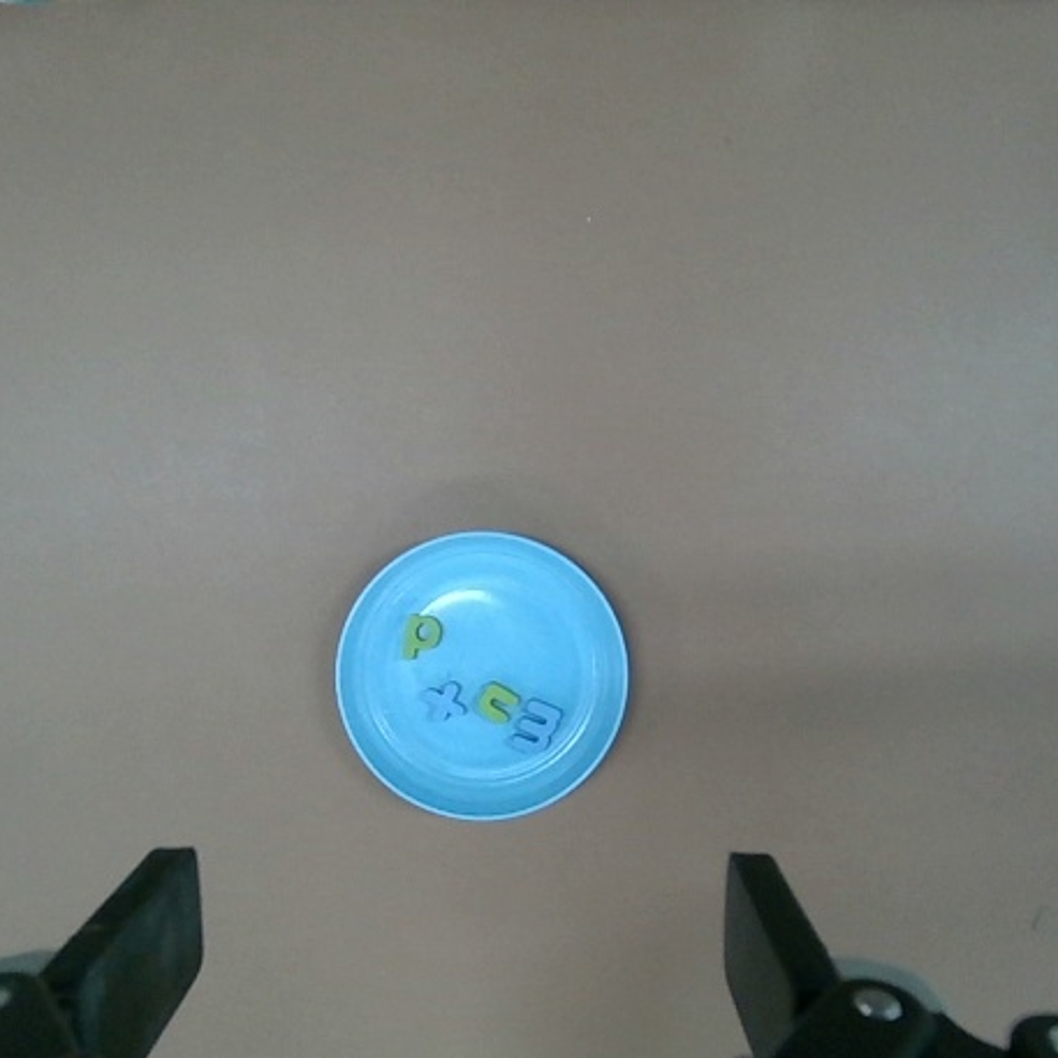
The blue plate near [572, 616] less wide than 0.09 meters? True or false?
False.
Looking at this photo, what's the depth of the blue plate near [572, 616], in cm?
63
